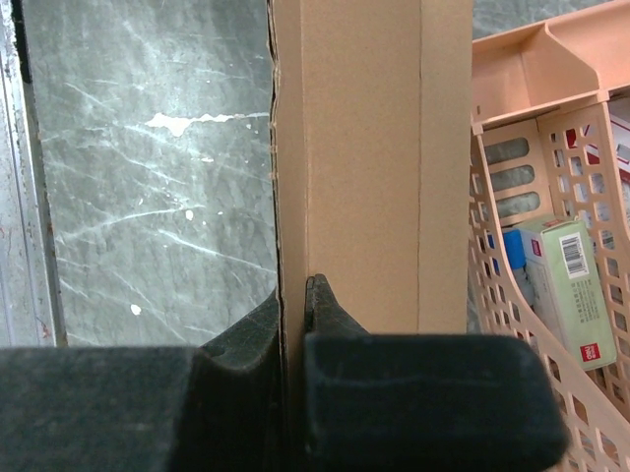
[request] left or right: which way does the green-and-white barcoded carton @ (561, 267) go to reach the box @ (370, 107)?
[reply] left
[request] To get the box @ (370, 107) to the green-and-white barcoded carton @ (561, 267), which way does it have to go in the frame: down or up?
[reply] down
[request] With the green-and-white barcoded carton @ (561, 267) as the destination, does the box @ (370, 107) travel closer to the camera or farther from the camera?
[reply] farther
